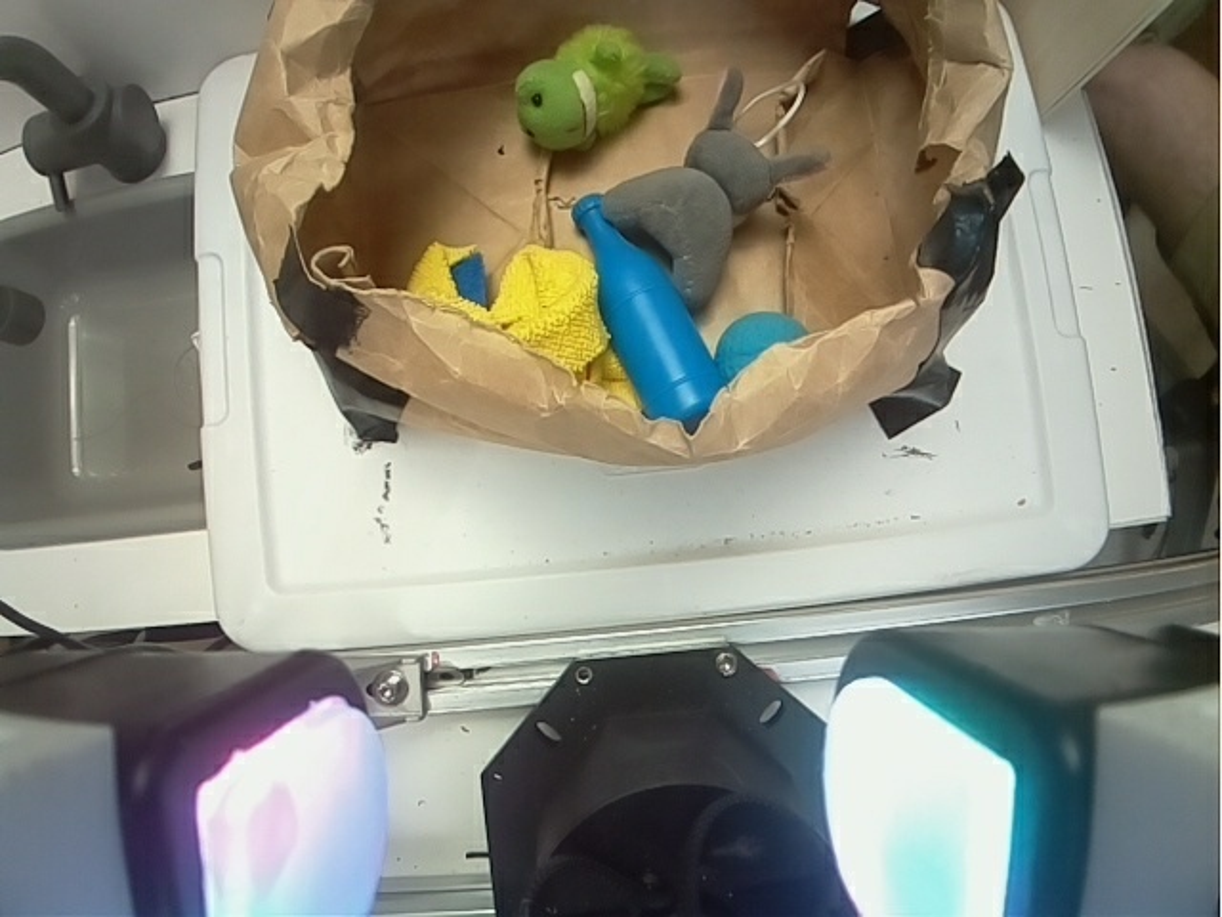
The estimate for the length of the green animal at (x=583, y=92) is 62 mm.
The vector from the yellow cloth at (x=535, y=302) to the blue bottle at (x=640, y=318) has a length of 42 mm.
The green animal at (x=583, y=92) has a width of 41 mm.
